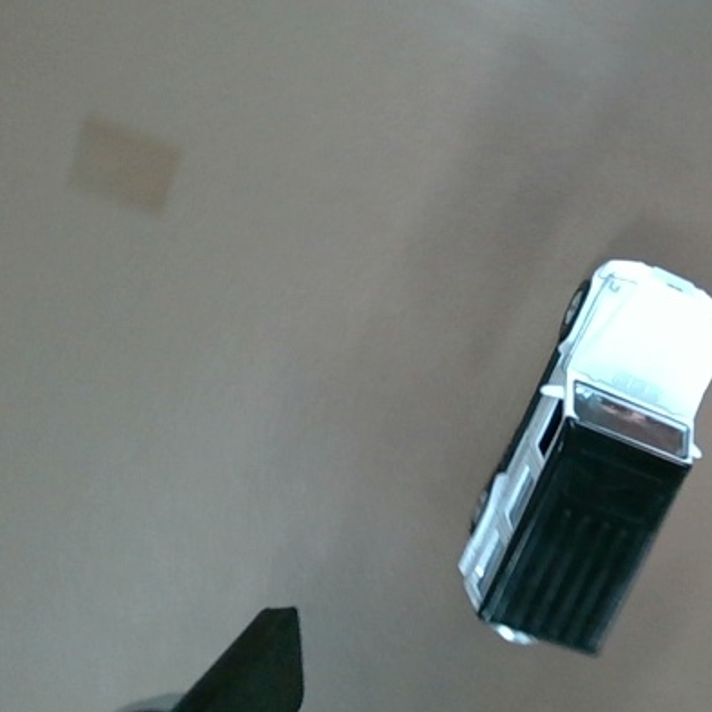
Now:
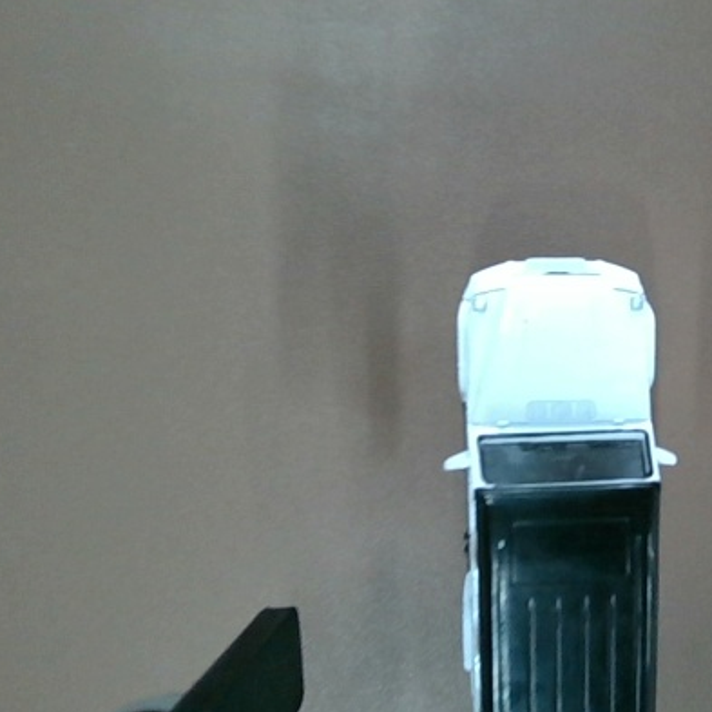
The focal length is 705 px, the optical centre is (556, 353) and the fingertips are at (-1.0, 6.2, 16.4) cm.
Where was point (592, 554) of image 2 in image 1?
[625, 496]
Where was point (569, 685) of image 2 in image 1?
[565, 581]
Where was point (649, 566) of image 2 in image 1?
[658, 520]
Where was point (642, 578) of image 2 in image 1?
[649, 526]
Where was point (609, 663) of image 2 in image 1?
[598, 578]
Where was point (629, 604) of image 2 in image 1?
[632, 540]
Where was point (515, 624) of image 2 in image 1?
[550, 521]
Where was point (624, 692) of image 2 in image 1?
[598, 603]
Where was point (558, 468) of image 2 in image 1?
[623, 425]
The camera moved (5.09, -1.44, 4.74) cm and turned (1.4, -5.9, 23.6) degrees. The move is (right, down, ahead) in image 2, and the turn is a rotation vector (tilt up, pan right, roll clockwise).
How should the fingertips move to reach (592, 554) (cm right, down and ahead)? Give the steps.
Match in image 1: (625, 496)
Lens distortion: small
Without the rotation = (625, 496) rotated by (-1.4, 5.9, -23.6) degrees = (754, 461)
Shift in x = 754 − 592 = 162 px
Pixels from centre = 754 − 556 = 198 px
Depth = (focal length × move right − pixels from centre × move ahead) / shift = (705 × 5.09 − 198 × 4.74) / 162 = (3588.45 − 938.52) / 162 = 2649.93 / 162 = 16.4 cm
Right of the camera = (x − centre x) × depth / focal length = (592 − 556) × 16.4 / 705 = 0.8 cm
Down from the camera = (y − centre y) × depth / focal length = (554 − 353) × 16.4 / 705 = 4.7 cm
Offset = (right, down, depth) − fingertips = (0.8, 4.7, 16.4) − (-1.0, 6.2, 16.4) = (1.8, -1.5, 0.0) cm
Would the fingertips close on that exact spot? maybe
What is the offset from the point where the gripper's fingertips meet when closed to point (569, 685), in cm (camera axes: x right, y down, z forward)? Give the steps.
Match in image 1: (565, 581)
Lens distortion: small
Without the rotation = (565, 581) rotated by (-1.4, 5.9, -23.6) degrees = (733, 565)
Shift in x = 733 − 569 = 164 px
Pixels from centre = 733 − 556 = 177 px
Depth = (focal length × move right − pixels from centre × move ahead) / shift = (705 × 5.09 − 177 × 4.74) / 164 = (3588.45 − 838.98) / 164 = 2749.47 / 164 = 16.8 cm
Right of the camera = (x − centre x) × depth / focal length = (569 − 556) × 16.8 / 705 = 0.3 cm
Down from the camera = (y − centre y) × depth / focal length = (685 − 353) × 16.8 / 705 = 7.9 cm
Offset = (right, down, depth) − fingertips = (0.3, 7.9, 16.8) − (-1.0, 6.2, 16.4) = (1.3, 1.7, 0.4) cm
Would the fingertips close on that exact spot? no
